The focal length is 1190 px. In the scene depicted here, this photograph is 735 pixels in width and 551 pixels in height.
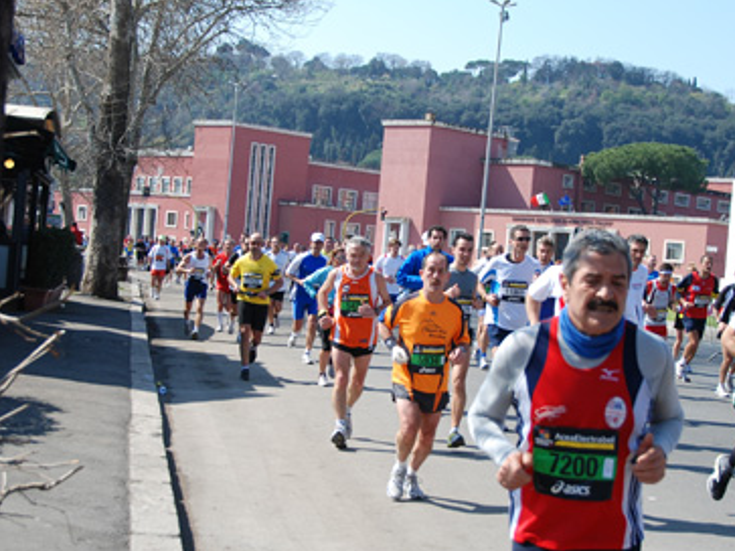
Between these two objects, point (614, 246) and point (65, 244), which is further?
point (65, 244)

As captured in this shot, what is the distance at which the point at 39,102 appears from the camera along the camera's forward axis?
5306 cm

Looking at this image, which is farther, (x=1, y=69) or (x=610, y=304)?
(x=610, y=304)

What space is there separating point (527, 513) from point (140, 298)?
95.0ft

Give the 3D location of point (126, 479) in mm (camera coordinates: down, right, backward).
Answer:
(1401, -1656, -8241)

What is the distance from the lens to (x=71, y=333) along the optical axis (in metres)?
18.2

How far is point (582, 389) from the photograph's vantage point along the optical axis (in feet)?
13.0

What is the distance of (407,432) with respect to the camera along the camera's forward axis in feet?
28.0

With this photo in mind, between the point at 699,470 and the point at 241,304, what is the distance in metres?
6.99

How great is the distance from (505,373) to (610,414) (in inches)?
15.5

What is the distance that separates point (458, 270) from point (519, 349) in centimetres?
898

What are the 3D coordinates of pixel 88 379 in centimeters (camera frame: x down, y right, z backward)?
(115, -307, -1320)

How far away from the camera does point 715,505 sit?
8.96m

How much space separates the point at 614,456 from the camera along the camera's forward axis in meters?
3.97

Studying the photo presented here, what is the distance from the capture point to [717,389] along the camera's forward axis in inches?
669

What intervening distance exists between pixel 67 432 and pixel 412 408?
9.53 feet

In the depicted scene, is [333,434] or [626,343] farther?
[333,434]

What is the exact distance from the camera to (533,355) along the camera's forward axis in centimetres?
406

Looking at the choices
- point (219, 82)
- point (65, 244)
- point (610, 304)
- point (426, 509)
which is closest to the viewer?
point (610, 304)

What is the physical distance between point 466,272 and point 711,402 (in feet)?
16.1

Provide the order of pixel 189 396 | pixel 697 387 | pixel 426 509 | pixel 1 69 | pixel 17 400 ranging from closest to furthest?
pixel 1 69, pixel 426 509, pixel 17 400, pixel 189 396, pixel 697 387

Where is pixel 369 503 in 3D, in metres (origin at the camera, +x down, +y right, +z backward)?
(1.61, 0.02, -8.39)

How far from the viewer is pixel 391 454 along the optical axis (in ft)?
34.4
